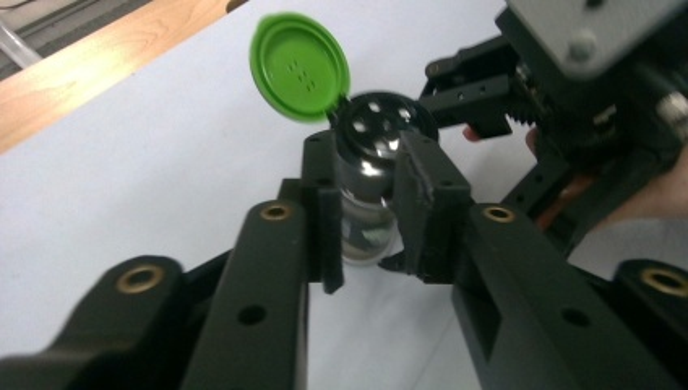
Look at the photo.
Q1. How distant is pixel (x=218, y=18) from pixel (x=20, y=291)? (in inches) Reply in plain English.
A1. Looks like 11.0 inches.

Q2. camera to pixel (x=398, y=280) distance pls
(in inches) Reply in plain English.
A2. 8.2 inches from the camera.

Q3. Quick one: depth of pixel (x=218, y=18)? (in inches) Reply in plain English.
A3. Estimated at 13.6 inches.

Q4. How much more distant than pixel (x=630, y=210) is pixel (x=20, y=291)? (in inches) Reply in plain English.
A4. 1.8 inches more distance.

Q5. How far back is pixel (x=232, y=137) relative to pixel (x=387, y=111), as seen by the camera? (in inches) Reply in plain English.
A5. Pixel (x=232, y=137) is 4.7 inches farther back.

